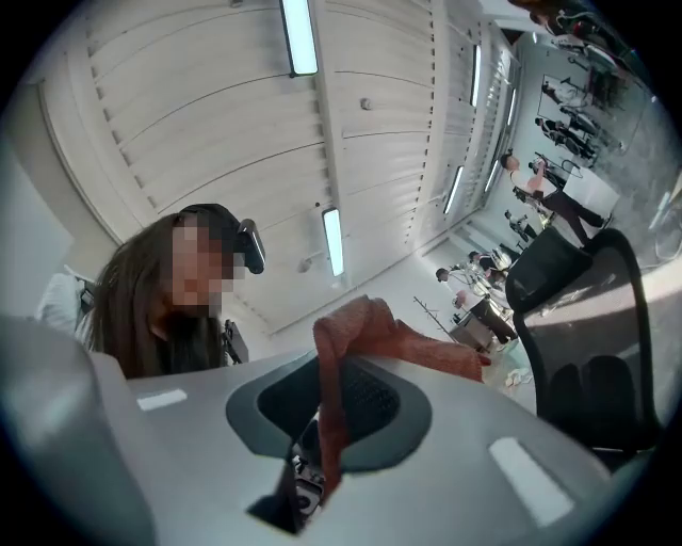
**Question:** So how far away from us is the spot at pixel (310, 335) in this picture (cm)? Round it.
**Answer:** 315

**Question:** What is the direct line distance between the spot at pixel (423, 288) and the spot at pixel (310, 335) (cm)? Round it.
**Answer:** 274

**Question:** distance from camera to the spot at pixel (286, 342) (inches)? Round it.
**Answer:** 121

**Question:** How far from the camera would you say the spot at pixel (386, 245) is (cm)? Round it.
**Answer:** 358

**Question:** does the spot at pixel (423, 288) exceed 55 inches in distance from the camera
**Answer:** Yes

